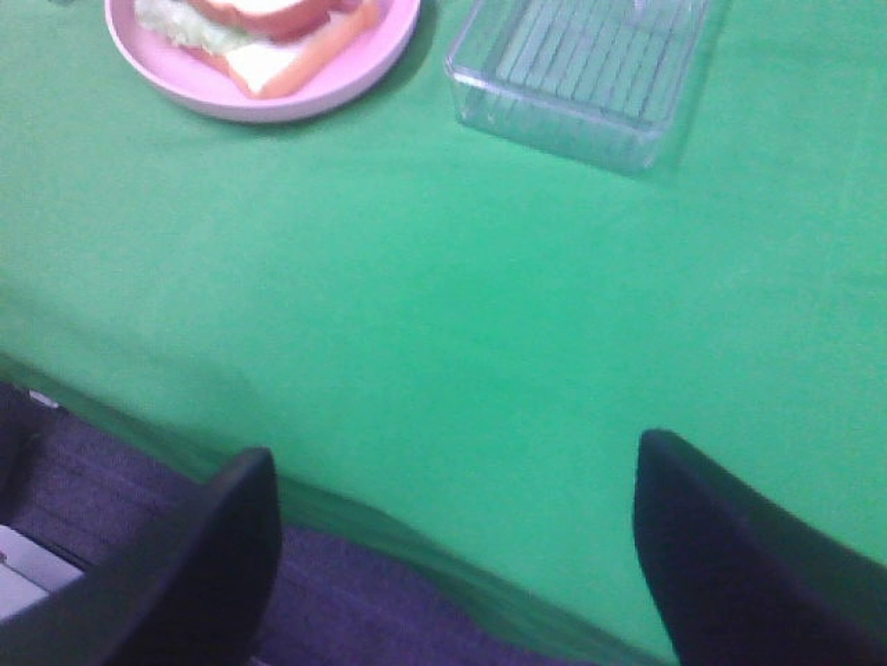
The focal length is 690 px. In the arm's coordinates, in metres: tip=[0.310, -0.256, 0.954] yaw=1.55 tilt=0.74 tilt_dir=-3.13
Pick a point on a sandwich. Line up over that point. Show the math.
Sandwich: pixel (269, 45)
Where the gripper would land: (442, 548)
Error right in the image ≈ -0.106 m
Error up in the image ≈ 0.295 m
Image right, in the arm's axes = (cos(yaw), sin(yaw)) = (cos(1.55), sin(1.55)) = (0.021, 1.000)
Image up, in the arm's axes = (-sin(yaw), cos(yaw)) = (-1.000, 0.021)
Move = error right * image right + error up * image up = -0.106 * (0.021, 1.000) + 0.295 * (-1.000, 0.021) = (-0.297, -0.100) m
Goal = tip + move = (0.310, -0.256) + (-0.297, -0.100) = (0.013, -0.356) m
Distance to move = sqrt((-0.297)^2 + (-0.100)^2) = 0.313 m
Lined up before the move (within 0.02 m)? 0.313 >= 0.02, so no
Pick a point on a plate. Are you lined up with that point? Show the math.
Plate: pixel (191, 83)
Where the gripper would land: (442, 548)
Error right in the image ≈ -0.157 m
Error up in the image ≈ 0.277 m
Image right, in the arm's axes = (cos(yaw), sin(yaw)) = (cos(1.55), sin(1.55)) = (0.021, 1.000)
Image up, in the arm's axes = (-sin(yaw), cos(yaw)) = (-1.000, 0.021)
Move = error right * image right + error up * image up = -0.157 * (0.021, 1.000) + 0.277 * (-1.000, 0.021) = (-0.280, -0.151) m
Goal = tip + move = (0.310, -0.256) + (-0.280, -0.151) = (0.030, -0.407) m
Distance to move = sqrt((-0.280)^2 + (-0.151)^2) = 0.318 m
Lined up (within 0.02 m)? 0.318 >= 0.02, so no
